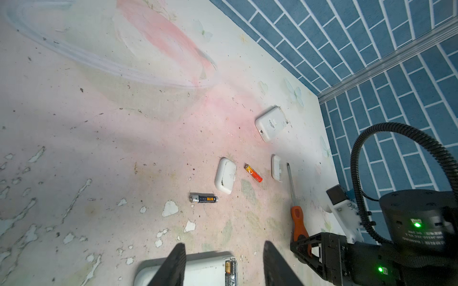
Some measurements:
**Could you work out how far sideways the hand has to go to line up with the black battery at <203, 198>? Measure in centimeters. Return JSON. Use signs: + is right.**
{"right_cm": -2.5}

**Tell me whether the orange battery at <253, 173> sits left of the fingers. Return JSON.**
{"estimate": false}

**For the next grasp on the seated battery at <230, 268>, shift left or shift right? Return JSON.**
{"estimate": "right"}

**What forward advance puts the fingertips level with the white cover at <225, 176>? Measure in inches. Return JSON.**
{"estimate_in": 6.3}

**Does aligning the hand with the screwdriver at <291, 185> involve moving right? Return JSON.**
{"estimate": true}

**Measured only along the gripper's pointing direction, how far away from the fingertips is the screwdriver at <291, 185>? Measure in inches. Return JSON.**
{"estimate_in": 10.2}

